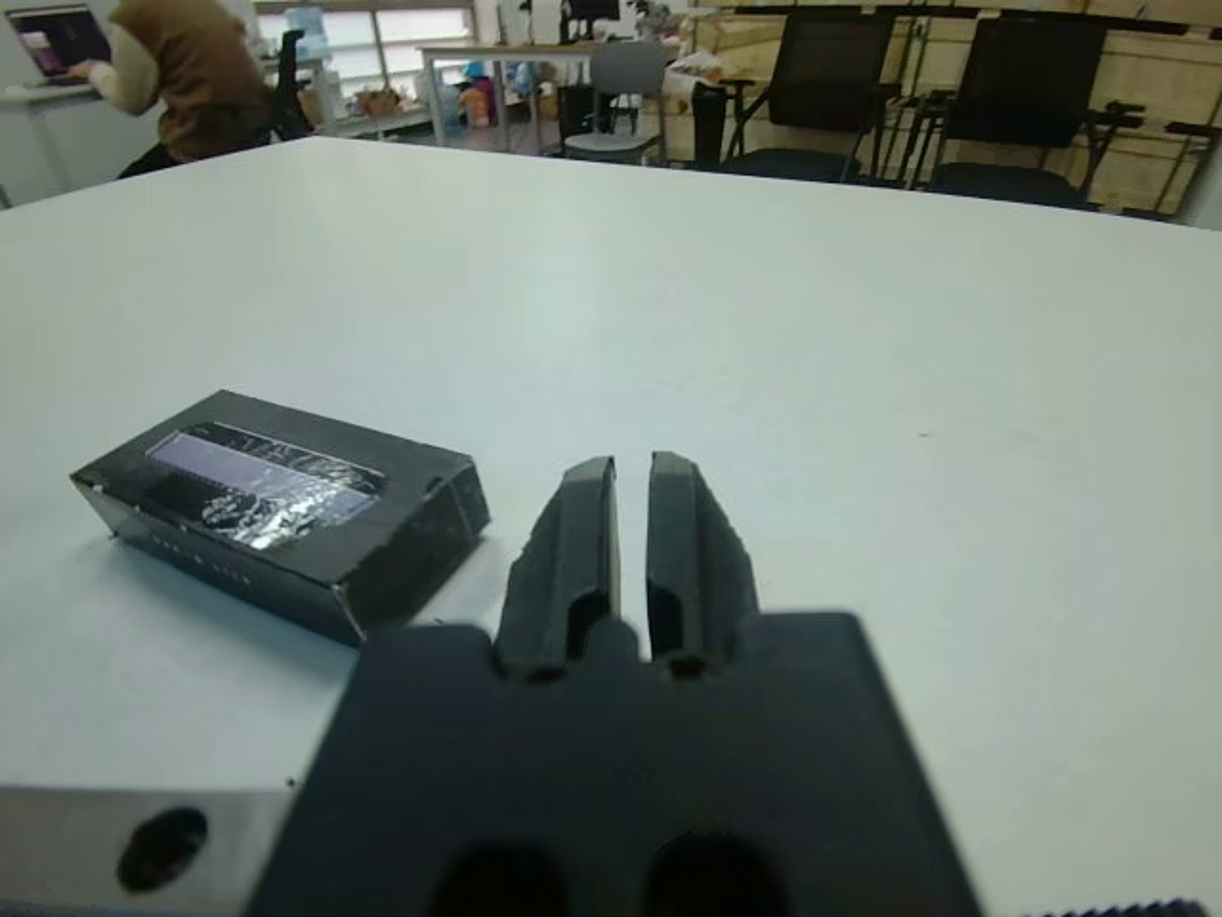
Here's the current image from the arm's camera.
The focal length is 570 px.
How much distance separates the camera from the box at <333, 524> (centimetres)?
14.7 cm.
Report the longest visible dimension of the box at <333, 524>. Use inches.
4.6 in.
